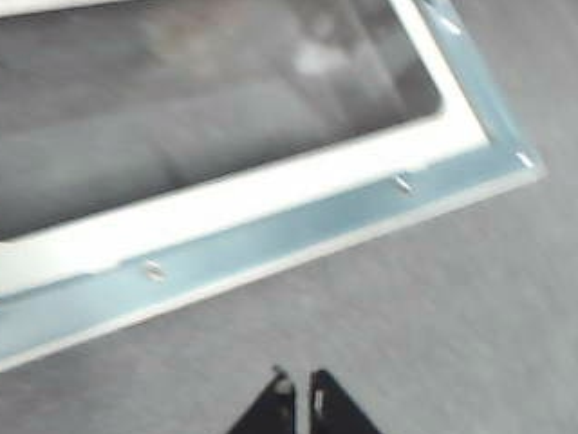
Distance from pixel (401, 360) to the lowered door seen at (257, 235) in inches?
4.0
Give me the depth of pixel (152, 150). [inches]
14.3
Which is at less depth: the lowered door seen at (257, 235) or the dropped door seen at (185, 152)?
lowered door
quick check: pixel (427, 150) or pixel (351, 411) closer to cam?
pixel (351, 411)
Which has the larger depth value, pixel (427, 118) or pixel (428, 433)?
pixel (427, 118)
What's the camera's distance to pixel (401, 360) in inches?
14.7
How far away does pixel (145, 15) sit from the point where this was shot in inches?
15.3
